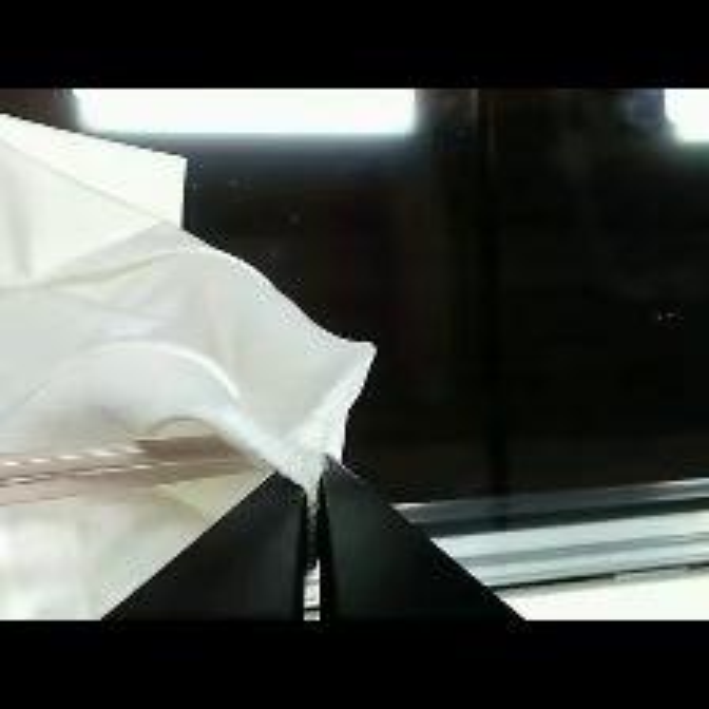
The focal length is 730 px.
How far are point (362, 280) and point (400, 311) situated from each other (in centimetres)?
3.5

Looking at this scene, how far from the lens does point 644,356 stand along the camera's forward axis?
1.774 ft

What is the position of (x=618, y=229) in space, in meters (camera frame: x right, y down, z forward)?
(0.229, -0.119, 0.535)

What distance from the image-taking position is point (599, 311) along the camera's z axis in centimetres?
53.3

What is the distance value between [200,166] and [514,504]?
320 mm

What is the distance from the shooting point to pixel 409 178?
50.2cm

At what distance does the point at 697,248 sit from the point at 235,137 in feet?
1.16

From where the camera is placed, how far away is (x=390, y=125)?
50.0 cm

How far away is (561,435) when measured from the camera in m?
0.53

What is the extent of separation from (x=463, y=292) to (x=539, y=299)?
5.8 centimetres

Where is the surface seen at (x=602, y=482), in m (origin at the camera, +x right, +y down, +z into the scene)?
(0.218, 0.067, 0.535)

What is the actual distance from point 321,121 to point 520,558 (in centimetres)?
33.7

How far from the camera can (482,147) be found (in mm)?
514

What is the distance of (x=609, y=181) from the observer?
0.53 m

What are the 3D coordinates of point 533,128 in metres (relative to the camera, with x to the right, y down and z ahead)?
(0.162, -0.189, 0.522)

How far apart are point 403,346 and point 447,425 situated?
6.5 centimetres

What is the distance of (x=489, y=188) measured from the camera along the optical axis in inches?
20.25

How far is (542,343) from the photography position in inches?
20.63
